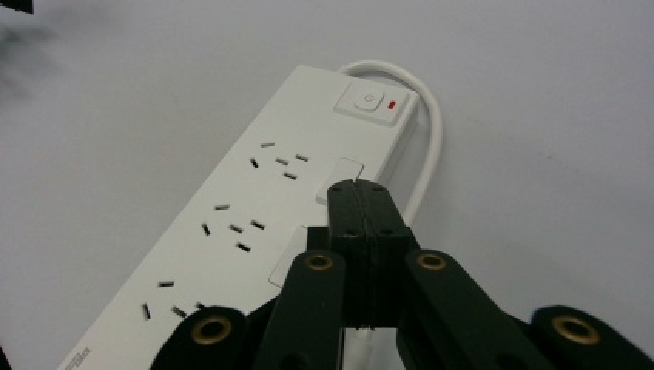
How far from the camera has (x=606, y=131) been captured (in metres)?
0.197

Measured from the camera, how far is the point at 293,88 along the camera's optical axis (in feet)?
0.705

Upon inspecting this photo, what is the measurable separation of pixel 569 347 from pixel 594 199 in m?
0.162

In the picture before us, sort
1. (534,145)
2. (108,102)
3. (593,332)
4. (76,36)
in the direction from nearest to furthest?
(593,332)
(534,145)
(108,102)
(76,36)

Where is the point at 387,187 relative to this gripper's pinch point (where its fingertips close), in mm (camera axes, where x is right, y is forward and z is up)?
(27, 83, 5)

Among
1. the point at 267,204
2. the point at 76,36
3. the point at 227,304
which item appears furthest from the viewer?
the point at 76,36

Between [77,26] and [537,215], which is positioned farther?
[77,26]

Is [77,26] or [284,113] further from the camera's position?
[77,26]

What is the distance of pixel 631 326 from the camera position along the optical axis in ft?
0.467

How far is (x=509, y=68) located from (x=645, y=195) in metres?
0.113

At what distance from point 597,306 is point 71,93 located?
390 millimetres

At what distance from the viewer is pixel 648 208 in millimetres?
169

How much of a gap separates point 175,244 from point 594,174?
0.225 metres

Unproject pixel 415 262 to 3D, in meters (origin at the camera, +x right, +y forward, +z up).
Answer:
(0.019, 0.070, -0.016)

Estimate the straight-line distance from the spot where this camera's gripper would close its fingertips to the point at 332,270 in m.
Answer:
0.047

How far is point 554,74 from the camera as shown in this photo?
0.746 ft

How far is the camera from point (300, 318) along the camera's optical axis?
5.5 cm

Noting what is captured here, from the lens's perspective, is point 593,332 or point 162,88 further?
point 162,88

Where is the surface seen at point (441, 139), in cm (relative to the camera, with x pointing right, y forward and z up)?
(6.7, 19.5, 2.6)

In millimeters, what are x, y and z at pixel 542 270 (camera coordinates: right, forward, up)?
(103, 159, -41)

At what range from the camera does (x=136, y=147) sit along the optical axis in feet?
0.787

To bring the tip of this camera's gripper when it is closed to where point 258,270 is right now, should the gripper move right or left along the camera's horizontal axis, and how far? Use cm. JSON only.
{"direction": "left", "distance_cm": 3.9}

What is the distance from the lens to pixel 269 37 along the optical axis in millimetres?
293

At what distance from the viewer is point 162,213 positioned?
0.673 feet

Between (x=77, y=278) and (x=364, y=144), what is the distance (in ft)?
0.584

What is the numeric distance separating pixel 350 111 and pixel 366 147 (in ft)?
0.090

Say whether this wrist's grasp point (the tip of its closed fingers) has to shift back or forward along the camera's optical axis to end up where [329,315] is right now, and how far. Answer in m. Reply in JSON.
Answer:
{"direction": "back", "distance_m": 0.056}
